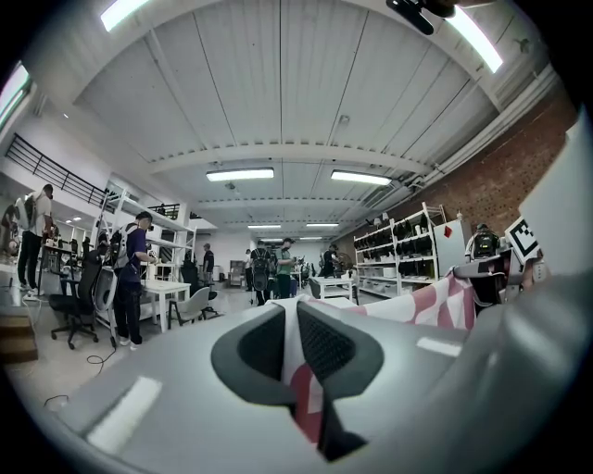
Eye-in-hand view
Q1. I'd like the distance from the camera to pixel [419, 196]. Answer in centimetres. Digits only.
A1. 259.0

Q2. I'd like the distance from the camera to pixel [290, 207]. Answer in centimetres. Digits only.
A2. 435.6

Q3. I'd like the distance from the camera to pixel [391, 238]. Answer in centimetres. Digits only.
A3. 299.9

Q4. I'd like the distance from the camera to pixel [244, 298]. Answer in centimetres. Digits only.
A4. 397.1

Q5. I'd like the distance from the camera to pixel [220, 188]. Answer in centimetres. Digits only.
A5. 314.5

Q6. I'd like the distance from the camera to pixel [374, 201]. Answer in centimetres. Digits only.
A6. 341.3

